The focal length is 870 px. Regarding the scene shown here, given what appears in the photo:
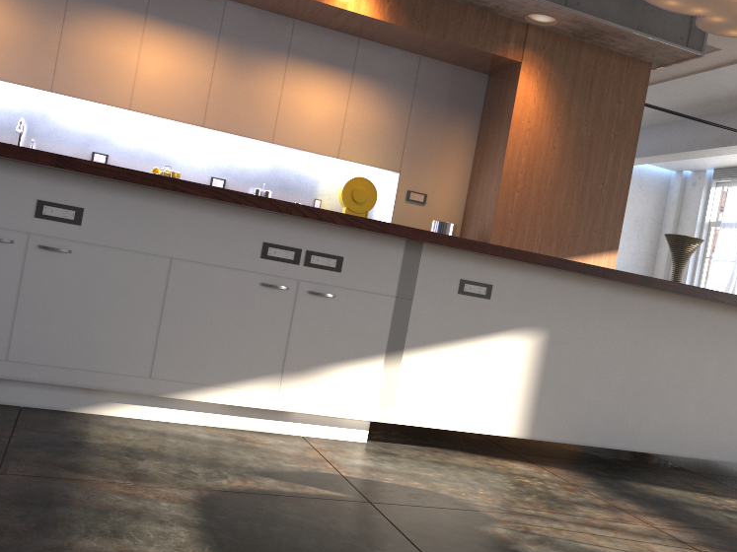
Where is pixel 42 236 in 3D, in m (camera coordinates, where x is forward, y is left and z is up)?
(3.37, 1.21, 0.15)

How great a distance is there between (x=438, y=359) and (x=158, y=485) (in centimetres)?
157

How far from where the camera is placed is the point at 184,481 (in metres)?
2.73

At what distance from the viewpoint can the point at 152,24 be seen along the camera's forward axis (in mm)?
6003

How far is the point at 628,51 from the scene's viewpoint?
6.39 metres

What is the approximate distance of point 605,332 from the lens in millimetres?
4126

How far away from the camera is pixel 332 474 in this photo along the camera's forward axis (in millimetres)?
3138

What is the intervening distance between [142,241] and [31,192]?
429mm

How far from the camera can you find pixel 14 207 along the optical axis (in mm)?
3334

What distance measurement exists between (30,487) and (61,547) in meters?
0.47

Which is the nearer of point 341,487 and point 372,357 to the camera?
point 341,487

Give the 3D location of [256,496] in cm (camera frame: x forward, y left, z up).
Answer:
(268, 34, -67)

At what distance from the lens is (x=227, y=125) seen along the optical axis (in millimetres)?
6185

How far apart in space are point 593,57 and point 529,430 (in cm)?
345

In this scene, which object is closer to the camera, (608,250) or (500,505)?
(500,505)

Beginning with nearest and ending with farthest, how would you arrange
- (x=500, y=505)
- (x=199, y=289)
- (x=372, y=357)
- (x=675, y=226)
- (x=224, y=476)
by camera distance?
(x=224, y=476)
(x=500, y=505)
(x=199, y=289)
(x=372, y=357)
(x=675, y=226)

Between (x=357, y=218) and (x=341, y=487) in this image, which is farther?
(x=357, y=218)

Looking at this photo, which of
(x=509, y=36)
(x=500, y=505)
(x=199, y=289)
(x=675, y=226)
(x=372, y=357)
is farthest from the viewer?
(x=675, y=226)

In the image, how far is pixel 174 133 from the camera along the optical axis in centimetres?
631

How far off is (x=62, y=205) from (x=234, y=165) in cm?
312

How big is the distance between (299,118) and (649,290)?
3.08m

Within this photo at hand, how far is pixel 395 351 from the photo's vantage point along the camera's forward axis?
3808 millimetres

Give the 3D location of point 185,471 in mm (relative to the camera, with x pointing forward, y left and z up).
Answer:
(2846, 584, -631)
